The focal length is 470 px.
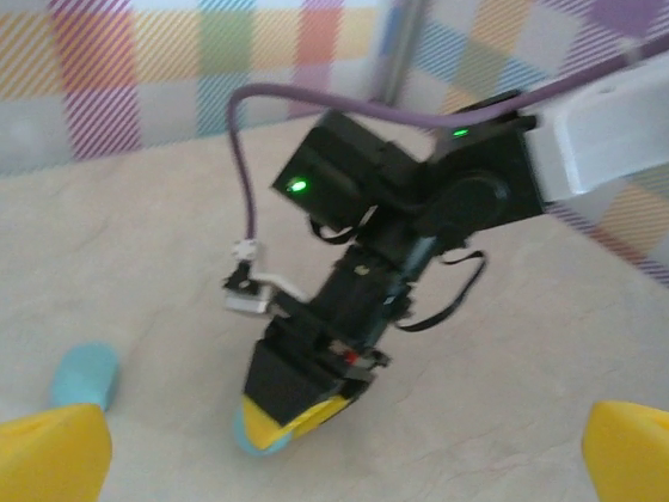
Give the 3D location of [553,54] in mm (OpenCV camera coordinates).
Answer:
(347, -311, 730)

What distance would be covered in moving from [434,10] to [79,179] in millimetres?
668

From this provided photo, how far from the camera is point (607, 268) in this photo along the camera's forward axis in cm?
65.0

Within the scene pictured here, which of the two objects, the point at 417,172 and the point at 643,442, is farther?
the point at 417,172

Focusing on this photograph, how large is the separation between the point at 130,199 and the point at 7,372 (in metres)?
0.242

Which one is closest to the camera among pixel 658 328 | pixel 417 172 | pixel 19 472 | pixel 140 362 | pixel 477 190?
pixel 19 472

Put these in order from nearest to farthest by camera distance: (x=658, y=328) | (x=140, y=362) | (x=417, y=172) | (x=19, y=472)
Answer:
(x=19, y=472) → (x=417, y=172) → (x=140, y=362) → (x=658, y=328)

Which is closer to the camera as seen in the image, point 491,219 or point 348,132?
point 491,219

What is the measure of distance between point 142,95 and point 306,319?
46.3 cm

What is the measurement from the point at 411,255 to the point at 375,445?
16.9 cm

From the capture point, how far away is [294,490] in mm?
340

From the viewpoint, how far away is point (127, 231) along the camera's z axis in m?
0.507

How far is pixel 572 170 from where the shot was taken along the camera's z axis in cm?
25.3

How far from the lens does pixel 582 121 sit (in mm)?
242

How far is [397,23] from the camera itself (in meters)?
0.875

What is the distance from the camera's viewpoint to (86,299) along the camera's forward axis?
1.408 feet

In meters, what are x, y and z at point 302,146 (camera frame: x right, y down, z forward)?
(-0.020, -0.067, 0.301)

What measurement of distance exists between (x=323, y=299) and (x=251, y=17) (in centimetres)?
50.6

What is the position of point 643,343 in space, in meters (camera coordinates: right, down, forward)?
(0.365, 0.110, 0.543)

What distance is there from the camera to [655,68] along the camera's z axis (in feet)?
0.763

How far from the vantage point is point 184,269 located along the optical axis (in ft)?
1.585

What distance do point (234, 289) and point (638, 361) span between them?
1.506 ft

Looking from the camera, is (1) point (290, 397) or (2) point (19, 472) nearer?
(2) point (19, 472)
